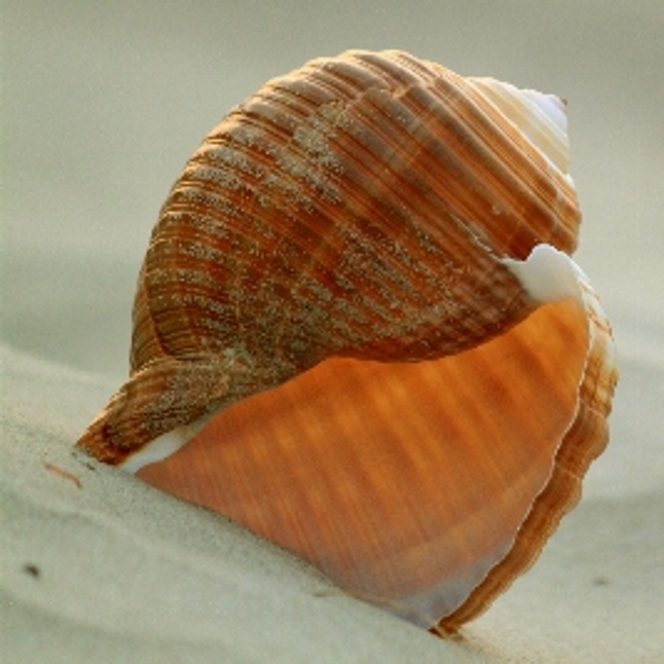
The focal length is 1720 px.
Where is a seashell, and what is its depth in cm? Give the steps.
Location: (371, 332)
Endpoints: (356, 53), (401, 615)
Size in the image = √((401 − 356)² + (615 − 53)²) = 564 px
Real size ≈ 7.5 cm
Depth = focal length × real size ÷ size in the image = 1720 × 7.5 ÷ 564 = 22.9 cm
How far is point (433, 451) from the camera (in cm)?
24.6
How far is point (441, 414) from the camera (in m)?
0.249
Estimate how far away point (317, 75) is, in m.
0.229
